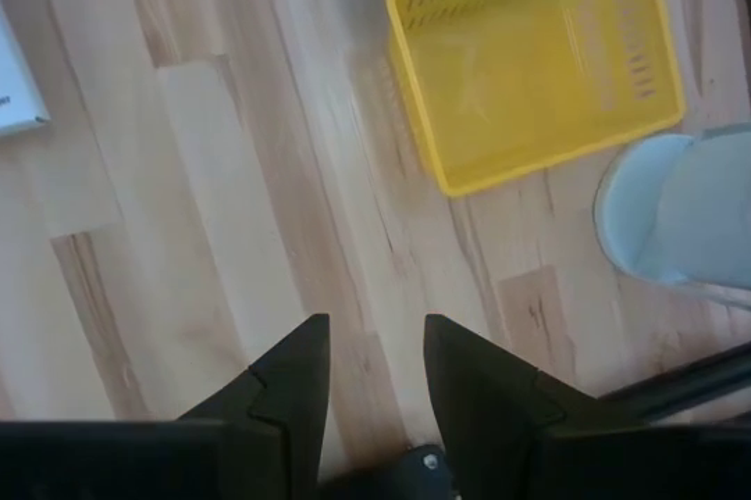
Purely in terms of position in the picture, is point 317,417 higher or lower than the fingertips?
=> Lower
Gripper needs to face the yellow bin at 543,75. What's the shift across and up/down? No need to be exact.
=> Right by 128 millimeters, up by 62 millimeters
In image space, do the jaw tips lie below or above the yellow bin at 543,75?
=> Below
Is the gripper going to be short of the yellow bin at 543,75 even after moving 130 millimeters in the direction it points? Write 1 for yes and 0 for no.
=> 1
